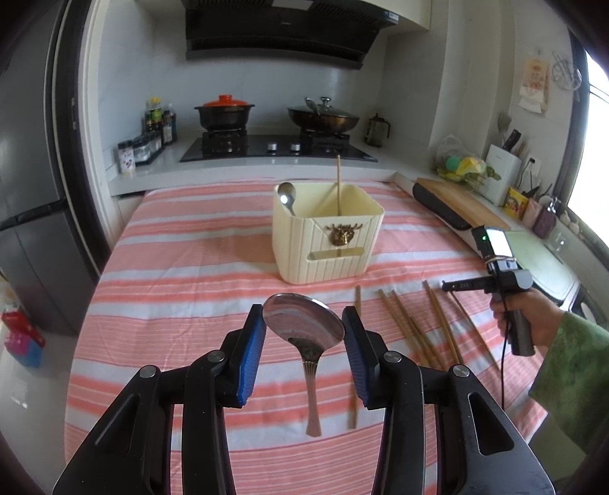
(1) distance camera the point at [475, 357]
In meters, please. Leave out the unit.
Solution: 0.278
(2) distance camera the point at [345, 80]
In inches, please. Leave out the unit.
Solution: 40.8
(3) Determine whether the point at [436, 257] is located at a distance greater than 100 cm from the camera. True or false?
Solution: False.
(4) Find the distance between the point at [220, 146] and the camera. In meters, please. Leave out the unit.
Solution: 0.809
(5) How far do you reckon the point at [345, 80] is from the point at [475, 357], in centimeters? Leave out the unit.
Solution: 135.6
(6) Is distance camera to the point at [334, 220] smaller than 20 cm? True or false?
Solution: False.
